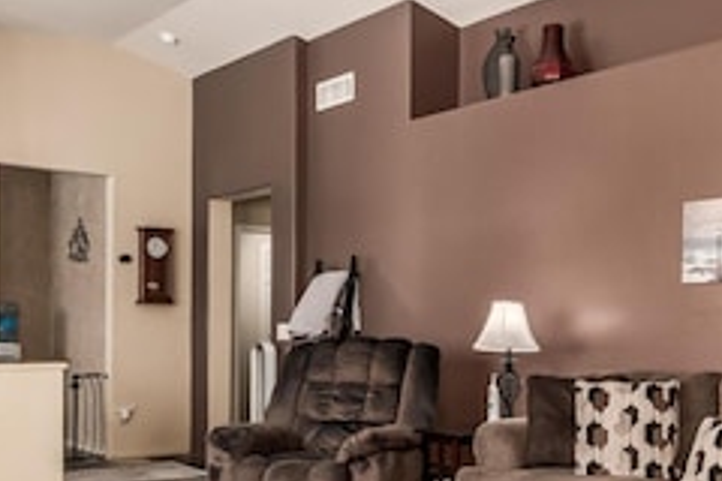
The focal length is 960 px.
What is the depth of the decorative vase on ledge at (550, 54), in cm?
542.6
